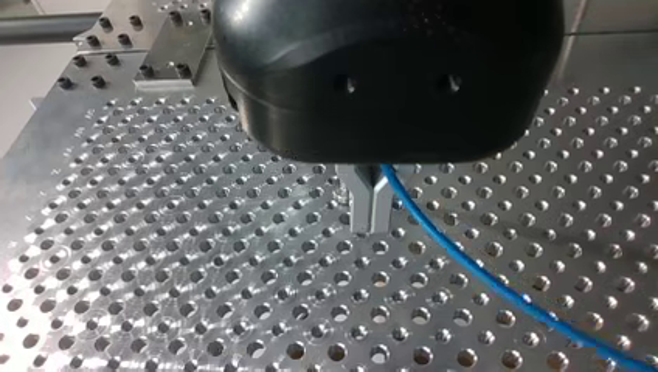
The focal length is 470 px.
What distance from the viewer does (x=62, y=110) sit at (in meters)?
0.368

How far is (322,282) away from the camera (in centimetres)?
25.2

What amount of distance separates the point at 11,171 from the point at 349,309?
0.858 feet

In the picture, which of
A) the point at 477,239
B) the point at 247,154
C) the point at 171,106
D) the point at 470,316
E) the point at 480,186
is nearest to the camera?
the point at 470,316

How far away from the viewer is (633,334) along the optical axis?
21.9cm

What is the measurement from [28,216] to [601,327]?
33.5 cm

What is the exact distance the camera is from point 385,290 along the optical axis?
0.245 metres

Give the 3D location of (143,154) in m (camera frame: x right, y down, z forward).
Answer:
(-0.132, -0.032, 0.328)

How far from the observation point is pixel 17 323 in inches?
10.02

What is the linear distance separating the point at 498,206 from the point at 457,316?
74 mm

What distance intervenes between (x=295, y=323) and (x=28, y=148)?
0.820 feet

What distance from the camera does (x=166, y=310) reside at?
0.823 ft

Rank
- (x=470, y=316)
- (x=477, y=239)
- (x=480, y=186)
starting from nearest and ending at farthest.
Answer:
1. (x=470, y=316)
2. (x=477, y=239)
3. (x=480, y=186)

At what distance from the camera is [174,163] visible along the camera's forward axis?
32.0cm

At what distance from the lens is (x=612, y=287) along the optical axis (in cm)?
23.5

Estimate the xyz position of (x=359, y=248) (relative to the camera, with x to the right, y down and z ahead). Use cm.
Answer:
(1.4, 2.7, 26.3)

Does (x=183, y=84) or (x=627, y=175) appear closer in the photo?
(x=627, y=175)

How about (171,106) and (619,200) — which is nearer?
(619,200)

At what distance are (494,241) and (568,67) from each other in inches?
6.56

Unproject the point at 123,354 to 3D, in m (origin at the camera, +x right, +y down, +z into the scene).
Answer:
(-0.106, 0.077, 0.238)

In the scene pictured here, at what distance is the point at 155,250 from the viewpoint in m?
0.276

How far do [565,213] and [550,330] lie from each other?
0.073m
